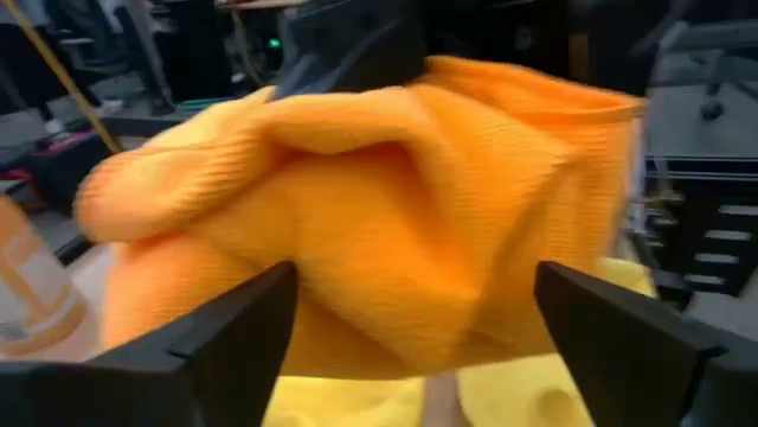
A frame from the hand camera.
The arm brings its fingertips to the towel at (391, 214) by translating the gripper 0.008m to the left, 0.019m up and 0.005m forward.
